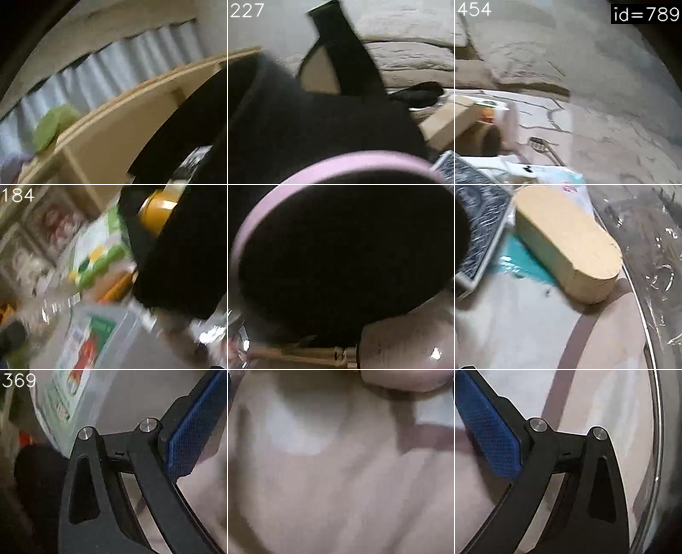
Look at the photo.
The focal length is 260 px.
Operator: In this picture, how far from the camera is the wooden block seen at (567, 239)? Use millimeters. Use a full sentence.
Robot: The wooden block seen at (567, 239) is at a depth of 105 mm.
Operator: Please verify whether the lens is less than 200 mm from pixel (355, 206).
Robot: yes
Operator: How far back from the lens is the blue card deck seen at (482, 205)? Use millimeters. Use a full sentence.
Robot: In this image, the depth of the blue card deck seen at (482, 205) is roughly 146 mm.
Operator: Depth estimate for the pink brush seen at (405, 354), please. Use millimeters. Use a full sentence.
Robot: The distance between the lens and the pink brush seen at (405, 354) is 107 mm.
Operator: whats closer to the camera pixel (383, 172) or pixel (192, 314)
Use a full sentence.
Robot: Looking at pixel (383, 172) and pixel (192, 314), the camera sits closer to pixel (383, 172).
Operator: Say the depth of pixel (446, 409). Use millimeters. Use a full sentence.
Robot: As far as I can tell, pixel (446, 409) is 98 mm from the camera.
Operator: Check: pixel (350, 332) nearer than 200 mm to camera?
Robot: yes
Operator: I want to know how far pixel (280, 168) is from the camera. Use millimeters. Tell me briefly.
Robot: Along the camera's viewing axis, pixel (280, 168) is 107 mm out.
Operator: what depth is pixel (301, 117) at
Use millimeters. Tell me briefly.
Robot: Pixel (301, 117) has a depth from the camera of 111 mm.
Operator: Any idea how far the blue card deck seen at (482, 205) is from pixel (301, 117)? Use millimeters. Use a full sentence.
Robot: Measured point to point, the blue card deck seen at (482, 205) and pixel (301, 117) are 120 mm apart.
